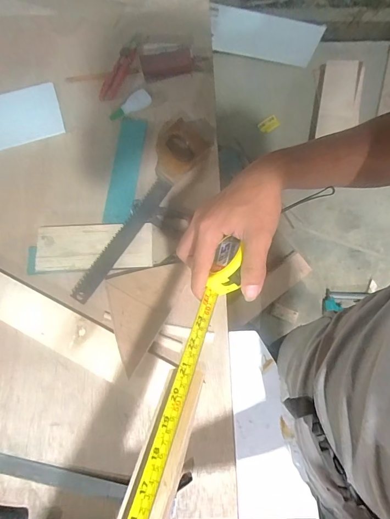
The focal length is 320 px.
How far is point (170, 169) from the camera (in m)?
0.572
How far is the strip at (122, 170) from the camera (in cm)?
62.0
